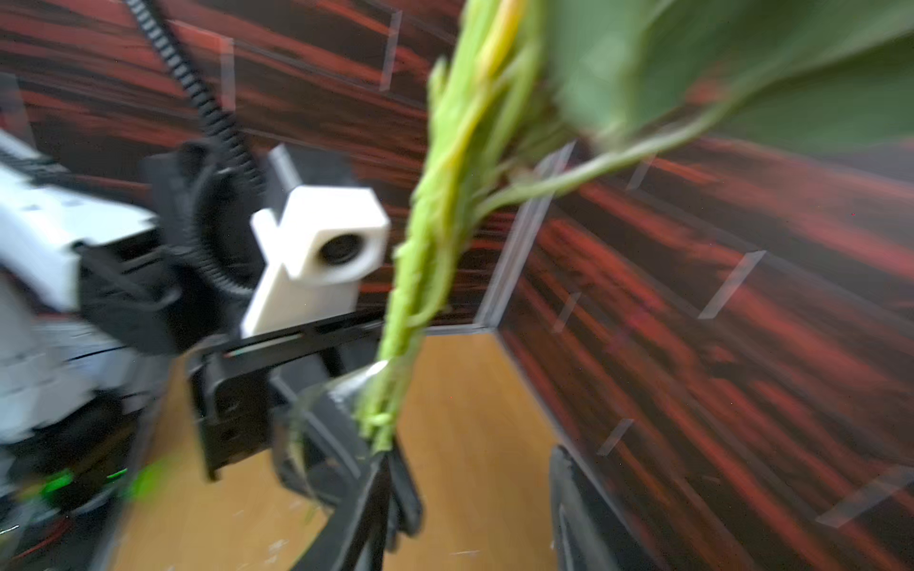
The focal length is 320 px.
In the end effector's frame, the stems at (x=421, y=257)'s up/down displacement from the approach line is 2.2 inches up.
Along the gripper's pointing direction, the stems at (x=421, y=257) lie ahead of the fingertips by 0.5 inches.
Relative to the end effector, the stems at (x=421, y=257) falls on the left.
